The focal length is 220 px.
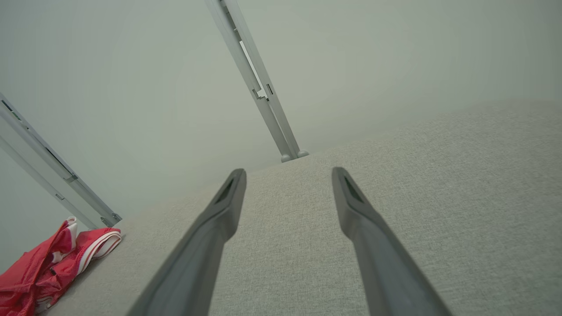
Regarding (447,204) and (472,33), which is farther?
(472,33)

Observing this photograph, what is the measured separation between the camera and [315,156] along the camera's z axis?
18.45 inches

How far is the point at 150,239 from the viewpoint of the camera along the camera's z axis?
437 mm

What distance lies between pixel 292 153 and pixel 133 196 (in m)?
0.816

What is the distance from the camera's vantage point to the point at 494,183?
237mm

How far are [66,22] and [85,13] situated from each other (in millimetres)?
85

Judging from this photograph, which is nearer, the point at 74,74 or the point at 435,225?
the point at 435,225

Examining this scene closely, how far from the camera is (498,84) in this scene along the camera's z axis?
601 mm

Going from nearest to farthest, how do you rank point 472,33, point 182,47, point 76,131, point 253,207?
1. point 253,207
2. point 472,33
3. point 182,47
4. point 76,131

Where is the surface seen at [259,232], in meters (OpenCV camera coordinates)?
(-0.032, 0.112, 0.320)

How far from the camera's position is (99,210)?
3.519ft

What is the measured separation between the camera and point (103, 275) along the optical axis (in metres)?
0.403

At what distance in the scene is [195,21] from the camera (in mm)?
632

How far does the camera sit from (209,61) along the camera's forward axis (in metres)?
0.683

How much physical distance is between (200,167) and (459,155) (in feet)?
2.750

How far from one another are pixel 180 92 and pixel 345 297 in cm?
77.0

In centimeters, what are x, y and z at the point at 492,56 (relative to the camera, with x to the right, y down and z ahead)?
(57.6, -27.6, 56.9)

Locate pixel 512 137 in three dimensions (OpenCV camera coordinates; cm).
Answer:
(31.5, -2.7, 28.5)

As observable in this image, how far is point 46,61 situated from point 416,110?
1.293m

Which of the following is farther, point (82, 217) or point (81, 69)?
point (82, 217)

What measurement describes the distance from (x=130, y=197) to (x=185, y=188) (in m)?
0.319

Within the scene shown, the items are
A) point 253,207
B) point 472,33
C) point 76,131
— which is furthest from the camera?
point 76,131

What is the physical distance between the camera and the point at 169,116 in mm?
799
